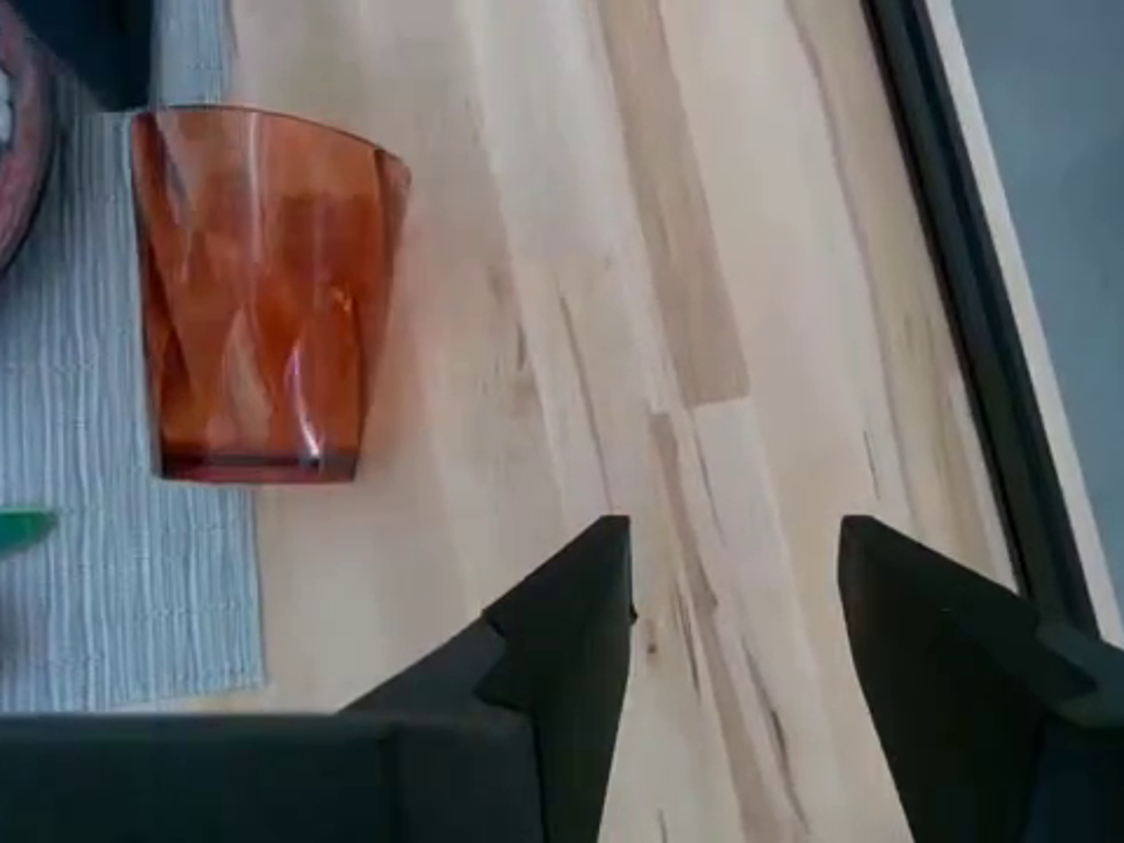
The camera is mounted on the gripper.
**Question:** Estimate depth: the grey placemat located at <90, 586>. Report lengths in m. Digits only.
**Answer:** 0.280

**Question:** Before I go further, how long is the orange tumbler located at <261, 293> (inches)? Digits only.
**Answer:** 4.5

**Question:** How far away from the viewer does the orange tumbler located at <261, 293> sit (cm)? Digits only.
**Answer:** 23.2

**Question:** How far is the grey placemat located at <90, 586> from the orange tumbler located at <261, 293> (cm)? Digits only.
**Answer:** 14.3

